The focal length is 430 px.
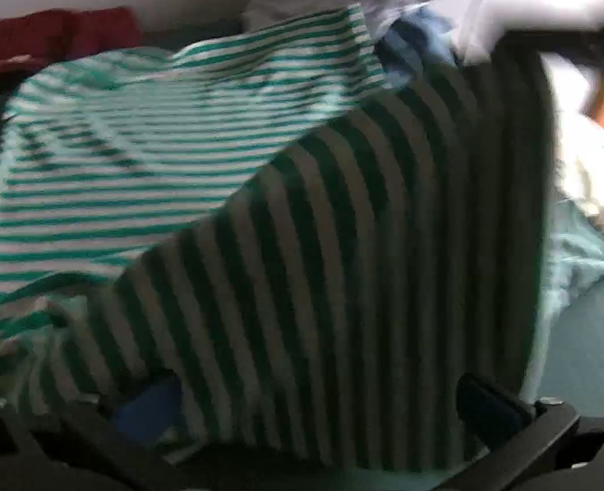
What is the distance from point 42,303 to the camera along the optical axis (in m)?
0.24

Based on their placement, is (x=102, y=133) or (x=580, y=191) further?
(x=580, y=191)

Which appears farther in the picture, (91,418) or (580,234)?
(580,234)

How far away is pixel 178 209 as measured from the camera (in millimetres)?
335

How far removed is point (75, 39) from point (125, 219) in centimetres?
34.4

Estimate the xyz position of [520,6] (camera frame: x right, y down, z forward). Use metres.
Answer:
(0.545, -0.625, 0.872)

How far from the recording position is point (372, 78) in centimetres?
53.9

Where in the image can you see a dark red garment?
[46,38]

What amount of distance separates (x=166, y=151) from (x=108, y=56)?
0.20 meters

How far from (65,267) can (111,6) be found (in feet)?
1.83

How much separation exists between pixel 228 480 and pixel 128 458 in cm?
14.7

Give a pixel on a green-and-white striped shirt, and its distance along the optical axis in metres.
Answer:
(173, 159), 0.386 metres

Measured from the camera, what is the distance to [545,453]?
6.8 centimetres

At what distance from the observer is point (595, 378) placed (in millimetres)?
283

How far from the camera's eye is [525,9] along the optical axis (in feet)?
2.90

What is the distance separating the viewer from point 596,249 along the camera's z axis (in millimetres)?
405

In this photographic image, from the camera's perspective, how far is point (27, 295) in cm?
24.9

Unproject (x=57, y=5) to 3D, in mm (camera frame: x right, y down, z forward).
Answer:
(-413, -408, 552)

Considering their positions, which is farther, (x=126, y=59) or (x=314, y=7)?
(x=314, y=7)
